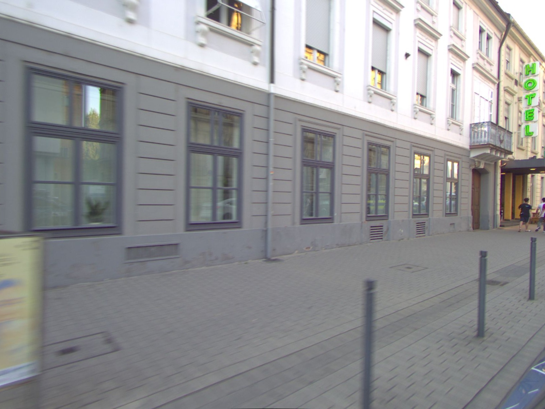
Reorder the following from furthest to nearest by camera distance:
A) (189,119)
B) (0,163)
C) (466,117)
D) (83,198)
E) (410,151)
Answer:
(466,117)
(410,151)
(189,119)
(83,198)
(0,163)

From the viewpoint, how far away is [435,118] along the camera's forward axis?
13746 mm

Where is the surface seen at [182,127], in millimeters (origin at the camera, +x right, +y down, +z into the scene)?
(-1745, -1432, 6523)

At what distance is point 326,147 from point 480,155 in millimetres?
11305

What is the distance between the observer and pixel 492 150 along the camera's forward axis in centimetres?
1657

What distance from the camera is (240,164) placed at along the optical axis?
7.47 metres

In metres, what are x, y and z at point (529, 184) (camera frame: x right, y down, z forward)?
(17.45, -1.33, 23.01)

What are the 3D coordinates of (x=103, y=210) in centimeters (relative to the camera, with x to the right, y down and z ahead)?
(-299, 11, 597)

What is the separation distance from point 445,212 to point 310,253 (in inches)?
351

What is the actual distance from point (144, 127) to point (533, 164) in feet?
67.8

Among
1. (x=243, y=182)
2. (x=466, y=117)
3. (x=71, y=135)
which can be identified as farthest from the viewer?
(x=466, y=117)

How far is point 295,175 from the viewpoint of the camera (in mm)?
8647

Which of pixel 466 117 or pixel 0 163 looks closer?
pixel 0 163

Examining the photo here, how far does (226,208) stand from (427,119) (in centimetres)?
943

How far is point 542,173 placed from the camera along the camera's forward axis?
25.0 meters

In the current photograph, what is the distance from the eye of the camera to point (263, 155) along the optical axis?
7.88 m

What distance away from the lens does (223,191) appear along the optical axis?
26.0 ft

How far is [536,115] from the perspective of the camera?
2043 centimetres

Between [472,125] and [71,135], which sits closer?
[71,135]

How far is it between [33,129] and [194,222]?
3.03 m

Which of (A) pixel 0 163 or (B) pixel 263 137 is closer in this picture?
(A) pixel 0 163

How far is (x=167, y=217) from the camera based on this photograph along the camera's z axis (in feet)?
20.9

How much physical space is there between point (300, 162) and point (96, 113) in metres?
4.76
